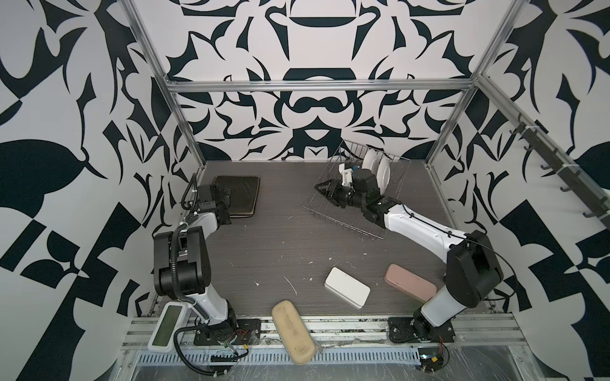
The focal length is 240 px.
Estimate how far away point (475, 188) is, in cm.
96.1
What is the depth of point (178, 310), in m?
0.757
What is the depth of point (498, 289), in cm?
84.8
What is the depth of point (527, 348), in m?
0.732
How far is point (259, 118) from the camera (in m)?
1.102
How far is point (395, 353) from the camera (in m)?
0.722
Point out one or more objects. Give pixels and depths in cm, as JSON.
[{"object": "beige oblong case", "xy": [297, 338], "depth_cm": 70.7}, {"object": "white rectangular case", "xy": [351, 290], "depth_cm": 79.2}, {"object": "small circuit board", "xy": [431, 358], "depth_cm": 71.3}, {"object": "slotted cable duct", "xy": [405, 354], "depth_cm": 71.9}]
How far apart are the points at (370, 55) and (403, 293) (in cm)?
86.4
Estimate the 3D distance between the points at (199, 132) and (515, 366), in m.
1.447
